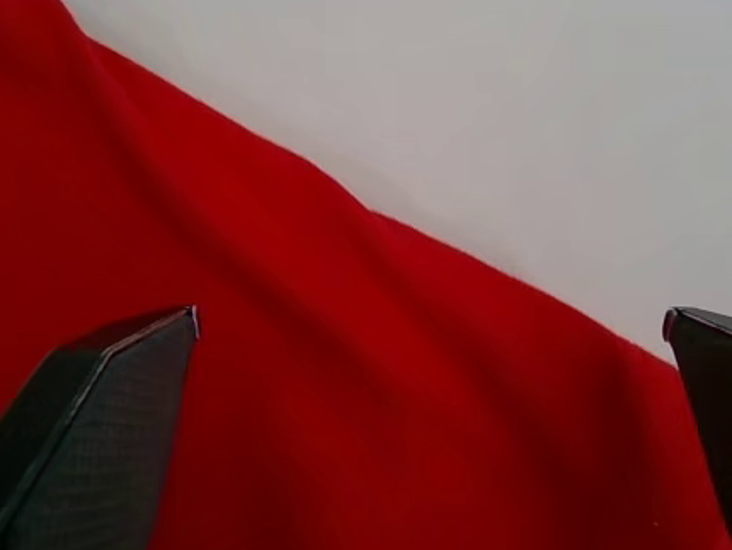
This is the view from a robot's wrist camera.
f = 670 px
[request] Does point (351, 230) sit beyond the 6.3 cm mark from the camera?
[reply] Yes.
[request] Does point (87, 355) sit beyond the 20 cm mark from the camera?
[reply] No.
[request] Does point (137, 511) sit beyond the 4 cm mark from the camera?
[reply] Yes.
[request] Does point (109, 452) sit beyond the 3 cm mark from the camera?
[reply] Yes.
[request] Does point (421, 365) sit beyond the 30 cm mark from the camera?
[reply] No.
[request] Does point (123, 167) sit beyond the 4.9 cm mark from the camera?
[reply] Yes.
